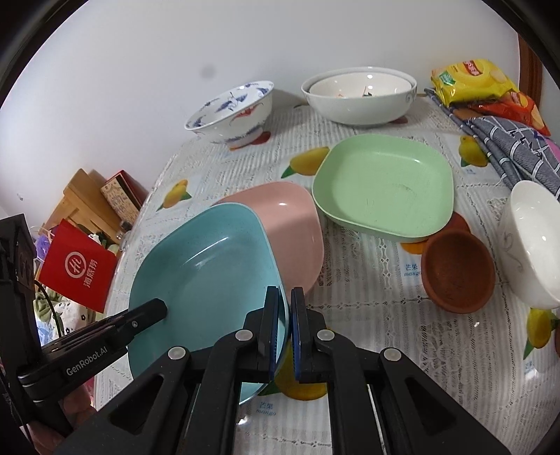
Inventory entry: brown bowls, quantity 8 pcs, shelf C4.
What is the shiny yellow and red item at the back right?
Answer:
A plastic packet
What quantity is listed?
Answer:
8 pcs
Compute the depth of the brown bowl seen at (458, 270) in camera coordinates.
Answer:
13.7 cm.
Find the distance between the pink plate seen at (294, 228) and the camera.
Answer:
21.3 cm.
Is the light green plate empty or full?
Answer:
The light green plate is empty.
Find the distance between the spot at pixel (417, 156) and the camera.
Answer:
22.1 cm.
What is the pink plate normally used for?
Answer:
Serving food
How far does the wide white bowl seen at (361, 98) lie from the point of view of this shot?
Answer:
22.2 cm.
